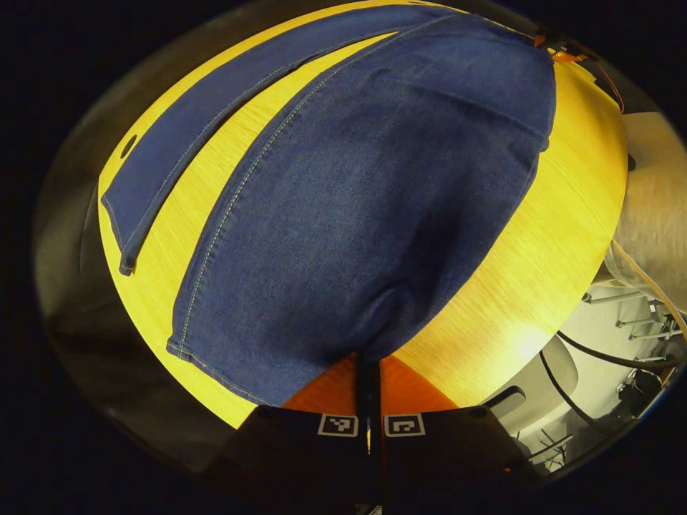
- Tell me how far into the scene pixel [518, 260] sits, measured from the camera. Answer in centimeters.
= 12.1
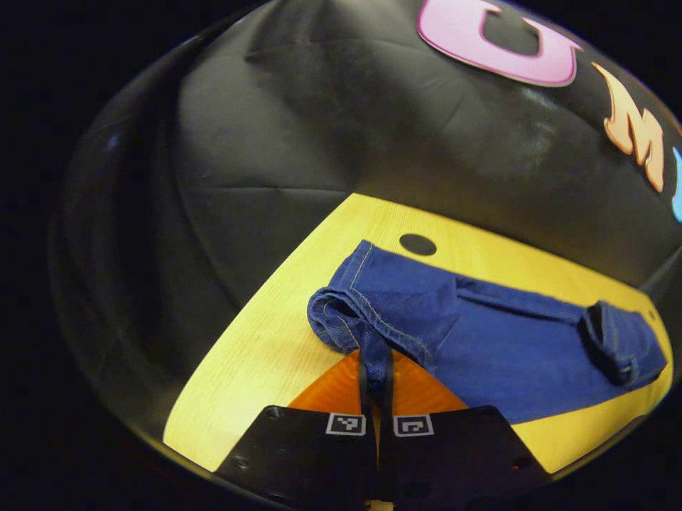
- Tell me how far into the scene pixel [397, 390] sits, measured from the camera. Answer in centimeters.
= 8.8
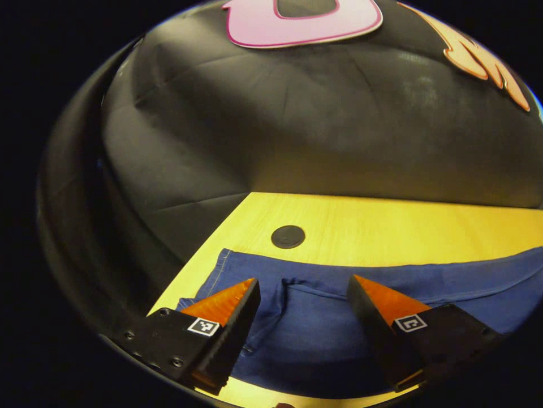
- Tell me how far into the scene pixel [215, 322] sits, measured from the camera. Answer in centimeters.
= 7.9
